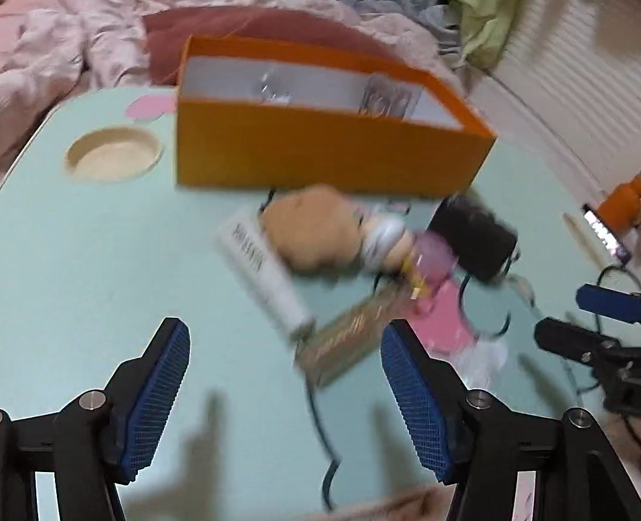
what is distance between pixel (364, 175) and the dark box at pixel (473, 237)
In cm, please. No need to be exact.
approx. 9 cm
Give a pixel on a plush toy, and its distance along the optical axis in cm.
(315, 231), 20 cm
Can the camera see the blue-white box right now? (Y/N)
N
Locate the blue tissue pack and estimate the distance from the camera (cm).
not in the image
